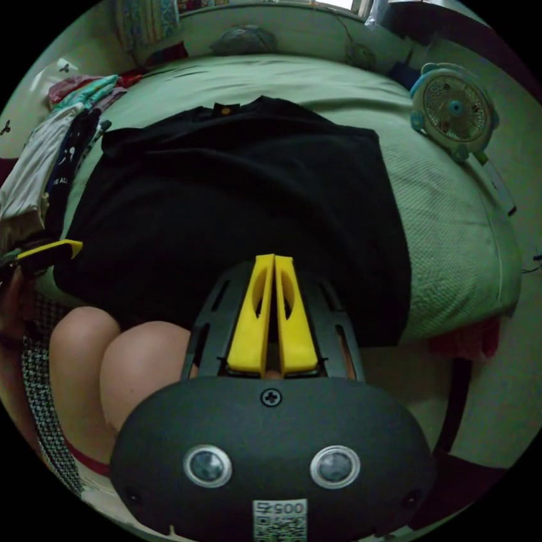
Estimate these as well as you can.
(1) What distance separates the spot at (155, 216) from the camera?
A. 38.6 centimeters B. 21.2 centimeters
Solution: B.
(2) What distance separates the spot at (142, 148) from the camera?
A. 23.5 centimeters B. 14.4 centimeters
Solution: A.
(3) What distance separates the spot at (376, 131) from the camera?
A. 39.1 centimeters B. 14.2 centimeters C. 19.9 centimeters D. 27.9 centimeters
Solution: D.
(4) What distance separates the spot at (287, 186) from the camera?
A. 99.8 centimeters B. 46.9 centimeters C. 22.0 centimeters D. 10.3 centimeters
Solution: C.
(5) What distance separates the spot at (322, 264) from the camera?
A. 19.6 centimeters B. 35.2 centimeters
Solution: A.
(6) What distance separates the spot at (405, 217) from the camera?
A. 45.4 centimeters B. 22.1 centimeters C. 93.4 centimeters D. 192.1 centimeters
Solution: B.
